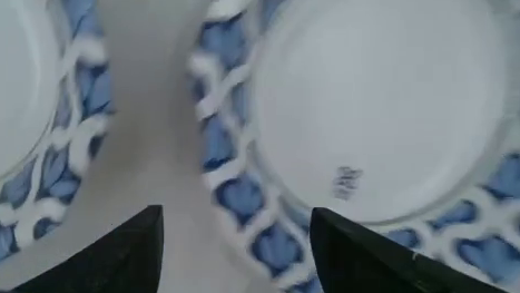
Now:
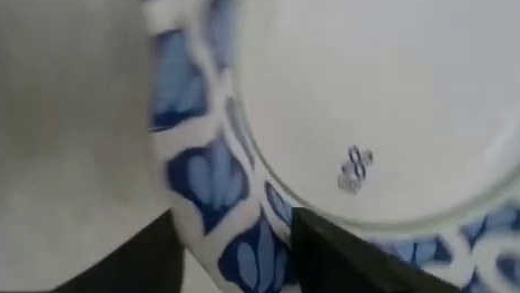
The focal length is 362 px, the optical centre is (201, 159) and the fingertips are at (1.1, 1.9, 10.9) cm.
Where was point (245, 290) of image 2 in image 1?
[269, 267]
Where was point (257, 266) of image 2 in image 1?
[275, 250]
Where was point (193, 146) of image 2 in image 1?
[228, 179]
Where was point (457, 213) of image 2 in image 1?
[423, 212]
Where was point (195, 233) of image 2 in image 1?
[232, 231]
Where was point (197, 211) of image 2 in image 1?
[233, 217]
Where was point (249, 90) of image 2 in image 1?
[267, 130]
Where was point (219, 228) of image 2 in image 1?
[247, 227]
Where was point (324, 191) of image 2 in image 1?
[322, 198]
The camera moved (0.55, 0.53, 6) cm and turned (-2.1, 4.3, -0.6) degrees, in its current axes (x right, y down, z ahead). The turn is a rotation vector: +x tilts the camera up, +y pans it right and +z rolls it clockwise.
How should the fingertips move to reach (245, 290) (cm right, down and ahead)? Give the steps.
In image 1: (269, 267)
Lens distortion: small
With the camera's turn undone = (269, 267) rotated by (2.1, -4.3, 0.6) degrees = (240, 252)
Shift in y = 252 - 290 = -38 px
Pixels from centre = 252 - 159 = 93 px
Depth = (focal length · move down - pixels from centre · move ahead) / shift = (362 · 0.53 - 93 · 6) / (-38) = (191.86 - 558) / (-38) = -366.14 / (-38) = 9.6 cm
Right of the camera = (x - centre x) · depth / focal length = (245 - 201) · 9.6 / 362 = 1.2 cm
Down from the camera = (y - centre y) · depth / focal length = (290 - 159) · 9.6 / 362 = 3.5 cm
From the fingertips = (right, down, depth) - fingertips = (1.2, 3.5, 9.6) - (1.1, 1.9, 10.9) = (0.1, 1.6, -1.3) cm
If I closed now, would that point be between the fingertips? maybe
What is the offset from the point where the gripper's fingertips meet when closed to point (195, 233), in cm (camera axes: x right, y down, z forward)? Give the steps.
In image 1: (232, 231)
Lens distortion: small, but the point shifts too little to triangulate reliably
Depth by eye ≈ 9.8 cm
Right of the camera = (x - centre x) · depth / focal length = (195 - 201) · 9.8 / 362 = -0.2 cm
Down from the camera = (y - centre y) · depth / focal length = (233 - 159) · 9.8 / 362 = 2.0 cm
From the fingertips = (right, down, depth) - fingertips = (-0.2, 2.0, 9.8) - (1.1, 1.9, 10.9) = (-1.3, 0.1, -1.1) cm
If I closed now, would that point be between the fingertips? yes
